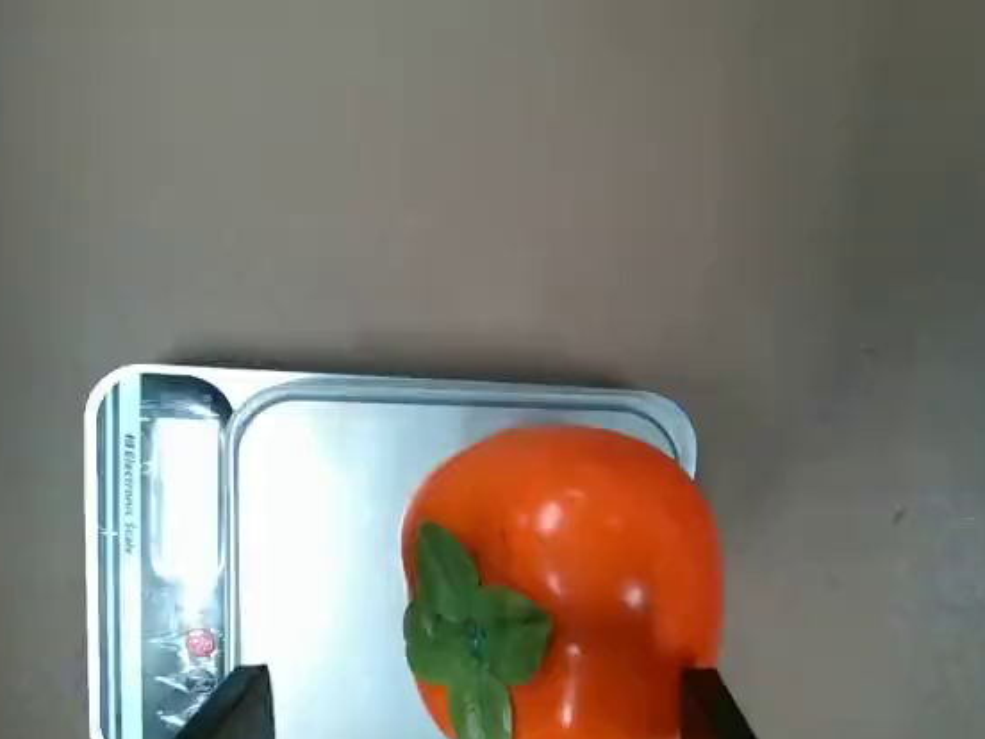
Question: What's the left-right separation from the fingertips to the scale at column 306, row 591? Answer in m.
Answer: 0.061 m to the left

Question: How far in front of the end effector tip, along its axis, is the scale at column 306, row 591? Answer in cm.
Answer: 6.8 cm

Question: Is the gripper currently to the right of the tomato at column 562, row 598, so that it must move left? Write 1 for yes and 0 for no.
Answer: 0

